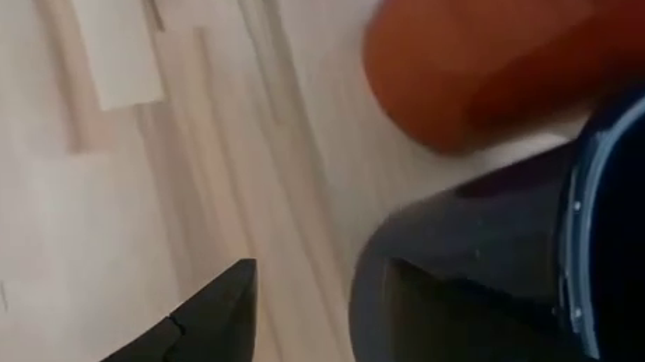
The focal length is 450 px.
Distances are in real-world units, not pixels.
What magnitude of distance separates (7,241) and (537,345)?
0.264 meters

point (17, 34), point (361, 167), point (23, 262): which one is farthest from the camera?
point (361, 167)

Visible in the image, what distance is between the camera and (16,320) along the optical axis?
22.6cm

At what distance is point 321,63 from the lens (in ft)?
1.141

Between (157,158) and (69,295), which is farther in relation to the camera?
(157,158)

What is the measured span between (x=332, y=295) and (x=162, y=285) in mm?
110

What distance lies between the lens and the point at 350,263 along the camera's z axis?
313mm

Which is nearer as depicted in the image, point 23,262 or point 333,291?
point 23,262

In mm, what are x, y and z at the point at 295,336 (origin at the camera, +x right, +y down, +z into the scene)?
(-17, 99, 285)

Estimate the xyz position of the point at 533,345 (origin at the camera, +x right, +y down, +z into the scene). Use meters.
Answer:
(0.030, 0.024, 0.067)

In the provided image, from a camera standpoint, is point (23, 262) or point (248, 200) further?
point (248, 200)

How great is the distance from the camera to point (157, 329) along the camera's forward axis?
0.066m

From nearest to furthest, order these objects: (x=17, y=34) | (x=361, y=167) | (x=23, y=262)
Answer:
(x=23, y=262), (x=17, y=34), (x=361, y=167)

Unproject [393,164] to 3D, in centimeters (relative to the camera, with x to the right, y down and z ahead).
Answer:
(5.3, -1.2, 35.0)

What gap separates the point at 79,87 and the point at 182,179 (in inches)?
3.35

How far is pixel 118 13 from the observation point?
0.966ft

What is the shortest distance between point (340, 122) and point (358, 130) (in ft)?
0.051

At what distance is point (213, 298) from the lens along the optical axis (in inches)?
3.13

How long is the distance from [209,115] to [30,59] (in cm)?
11.3

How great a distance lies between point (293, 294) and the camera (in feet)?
0.956

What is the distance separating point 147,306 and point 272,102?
6.29 inches

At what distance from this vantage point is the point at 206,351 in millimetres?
60

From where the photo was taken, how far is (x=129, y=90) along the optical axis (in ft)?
0.931
